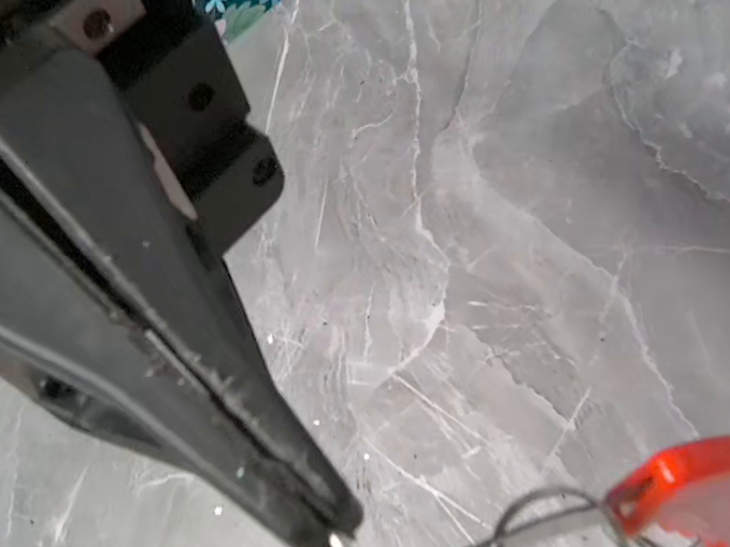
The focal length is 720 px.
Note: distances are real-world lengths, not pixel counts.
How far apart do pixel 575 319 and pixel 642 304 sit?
3.6 cm

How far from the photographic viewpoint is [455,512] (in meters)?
0.39

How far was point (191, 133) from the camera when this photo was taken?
0.487 ft

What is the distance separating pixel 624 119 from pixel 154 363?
45.1cm

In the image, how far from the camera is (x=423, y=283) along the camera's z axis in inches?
18.62

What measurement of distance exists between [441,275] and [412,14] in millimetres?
266

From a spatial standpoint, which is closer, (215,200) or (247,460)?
(247,460)

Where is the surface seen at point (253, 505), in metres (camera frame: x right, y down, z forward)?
(-0.015, 0.029, 0.102)

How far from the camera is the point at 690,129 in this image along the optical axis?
1.524 feet

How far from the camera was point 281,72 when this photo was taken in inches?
25.52

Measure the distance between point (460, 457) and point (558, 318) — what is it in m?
0.09

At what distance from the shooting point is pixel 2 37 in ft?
0.36

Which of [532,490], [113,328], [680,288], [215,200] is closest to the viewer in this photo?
[113,328]

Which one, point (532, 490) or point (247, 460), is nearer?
point (247, 460)

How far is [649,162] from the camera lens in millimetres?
462

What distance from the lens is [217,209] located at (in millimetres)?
158

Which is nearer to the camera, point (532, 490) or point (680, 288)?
point (532, 490)

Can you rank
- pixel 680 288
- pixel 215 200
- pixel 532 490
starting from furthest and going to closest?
pixel 680 288
pixel 532 490
pixel 215 200

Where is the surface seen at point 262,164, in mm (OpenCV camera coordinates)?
(-23, -24, 162)

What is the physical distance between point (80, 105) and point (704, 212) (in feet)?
1.33

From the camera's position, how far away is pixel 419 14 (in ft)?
2.04

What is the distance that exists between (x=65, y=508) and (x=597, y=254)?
368mm

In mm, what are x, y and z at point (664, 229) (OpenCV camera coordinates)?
(176, -27, 435)
